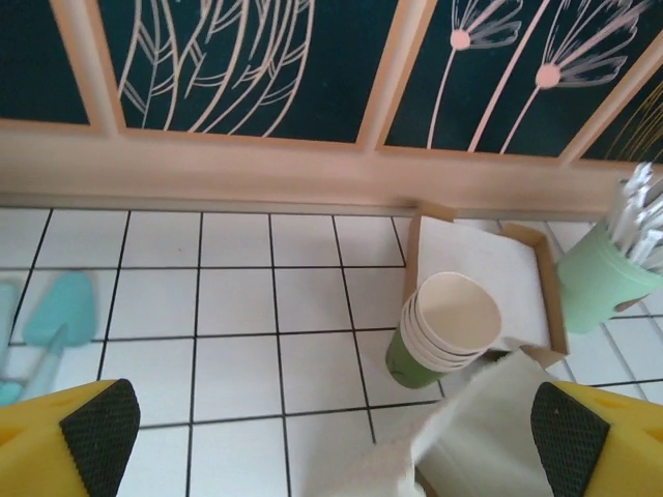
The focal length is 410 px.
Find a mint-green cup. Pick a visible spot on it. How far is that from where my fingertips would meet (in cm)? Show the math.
Where the fingertips would meet: at (335, 400), depth ≈ 9.4 cm
Mint-green cup: at (599, 280), depth ≈ 53.0 cm
Ahead = object depth − fingertip depth = 53.0 − 9.4 = 43.6 cm
Right of the fingertips ≈ 35.0 cm
Down from the fingertips ≈ 0.4 cm
Total distance = √(ahead² + right² + down²) = √(43.6² + 35.0² + 0.4²) = 55.9 cm
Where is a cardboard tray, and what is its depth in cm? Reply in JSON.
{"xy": [525, 235], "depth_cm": 65.0}
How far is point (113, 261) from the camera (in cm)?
53.2
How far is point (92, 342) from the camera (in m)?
0.466
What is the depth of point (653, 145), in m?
0.683
